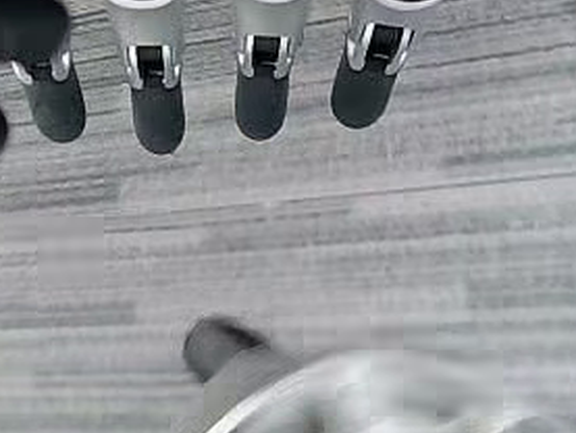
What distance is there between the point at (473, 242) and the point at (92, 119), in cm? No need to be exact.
36 centimetres
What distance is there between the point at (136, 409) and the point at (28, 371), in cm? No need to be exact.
11 centimetres
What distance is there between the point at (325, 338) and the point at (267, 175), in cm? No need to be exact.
15 centimetres
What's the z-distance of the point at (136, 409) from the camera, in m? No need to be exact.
0.56 metres
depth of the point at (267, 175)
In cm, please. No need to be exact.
60 centimetres
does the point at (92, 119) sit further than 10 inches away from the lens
yes
